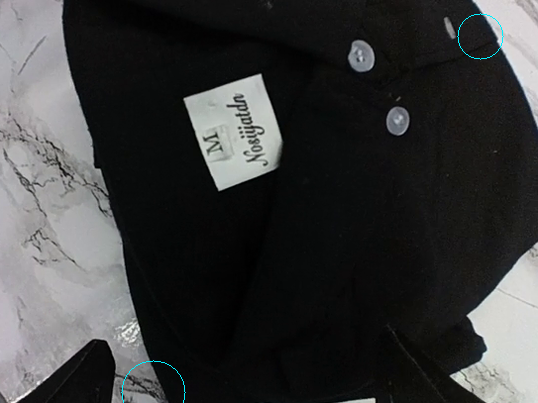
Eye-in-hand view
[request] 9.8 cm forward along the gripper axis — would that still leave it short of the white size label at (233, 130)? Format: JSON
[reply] {"estimate": false}
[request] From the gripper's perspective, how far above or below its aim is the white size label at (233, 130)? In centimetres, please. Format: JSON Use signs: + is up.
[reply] {"up_cm": 5.7}
